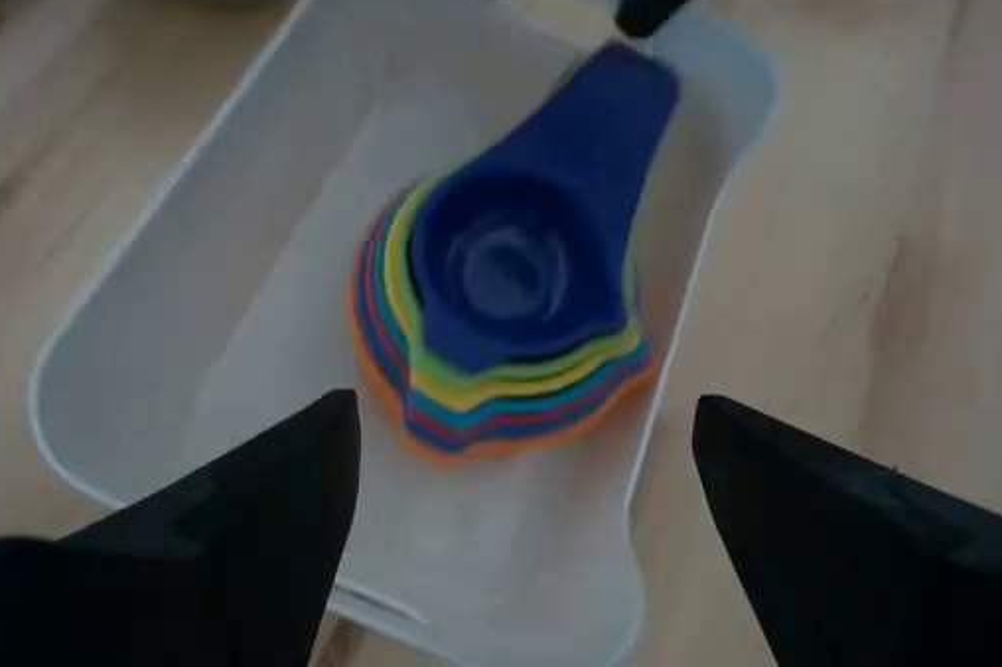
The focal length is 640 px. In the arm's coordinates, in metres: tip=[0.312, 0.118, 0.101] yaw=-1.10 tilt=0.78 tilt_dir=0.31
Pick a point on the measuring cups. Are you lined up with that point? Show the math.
Measuring cups: at (509, 302)
Spot straight below the gripper: (460, 514)
Error right in the picture: about 0.004 m
Error up in the picture: about 0.045 m
Picture right, in the arm's axes = (cos(yaw), sin(yaw)) = (cos(-1.10), sin(-1.10)) = (0.454, -0.891)
Picture up, in the arm's axes = (-sin(yaw), cos(yaw)) = (0.891, 0.454)
Move = error right * picture right + error up * picture up = 0.004 * (0.454, -0.891) + 0.045 * (0.891, 0.454) = (0.042, 0.017) m
Goal = tip + move = (0.312, 0.118) + (0.042, 0.017) = (0.354, 0.135) m
Distance to move = sqrt(0.042^2 + 0.017^2) = 0.045 m
Lined up (within 0.02 m)? 0.045 >= 0.02, so no
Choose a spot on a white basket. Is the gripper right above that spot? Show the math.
White basket: at (243, 253)
Spot straight below the gripper: (460, 514)
Error right in the picture: about -0.075 m
Error up in the picture: about 0.075 m
Picture right, in the arm's axes = (cos(yaw), sin(yaw)) = (cos(-1.10), sin(-1.10)) = (0.454, -0.891)
Picture up, in the arm's axes = (-sin(yaw), cos(yaw)) = (0.891, 0.454)
Move = error right * picture right + error up * picture up = -0.075 * (0.454, -0.891) + 0.075 * (0.891, 0.454) = (0.033, 0.101) m
Goal = tip + move = (0.312, 0.118) + (0.033, 0.101) = (0.345, 0.219) m
Distance to move = sqrt(0.033^2 + 0.101^2) = 0.106 m
Lined up (within 0.02 m)? 0.106 >= 0.02, so no
